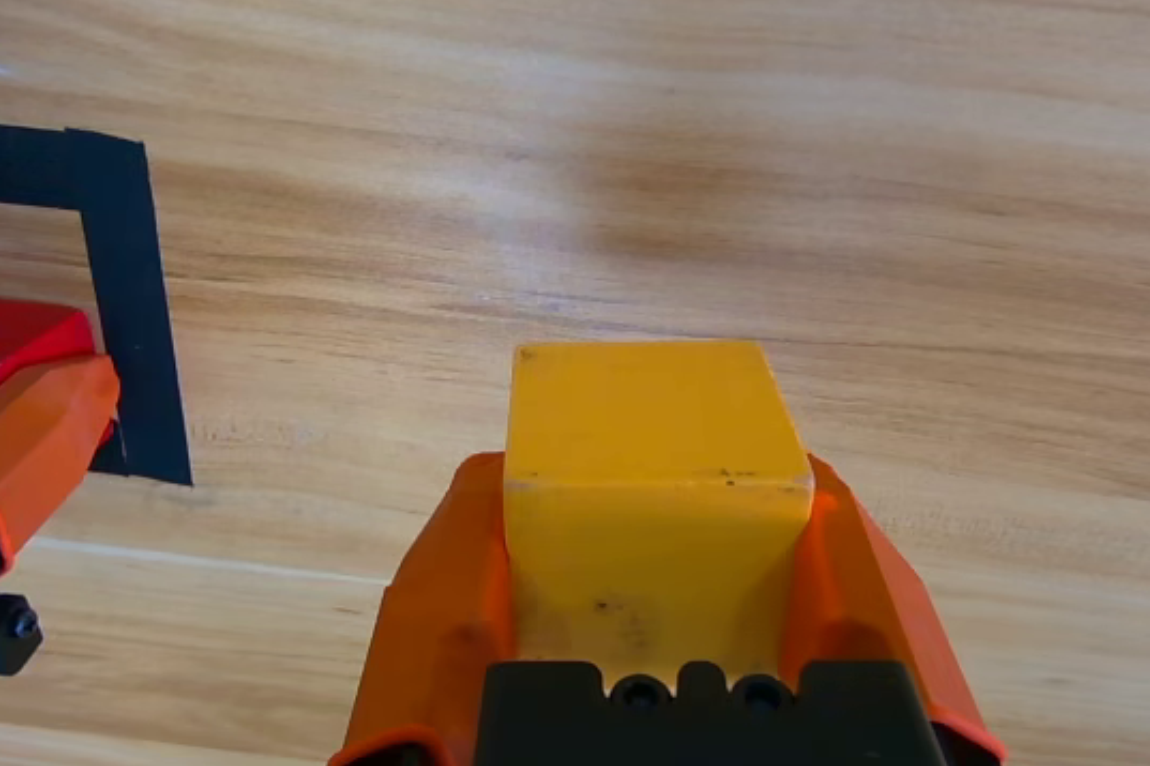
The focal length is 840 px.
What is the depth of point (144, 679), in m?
0.298
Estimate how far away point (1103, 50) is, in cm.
18.6
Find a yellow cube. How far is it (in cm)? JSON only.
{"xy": [660, 480], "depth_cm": 11.6}
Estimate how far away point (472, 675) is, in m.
0.098
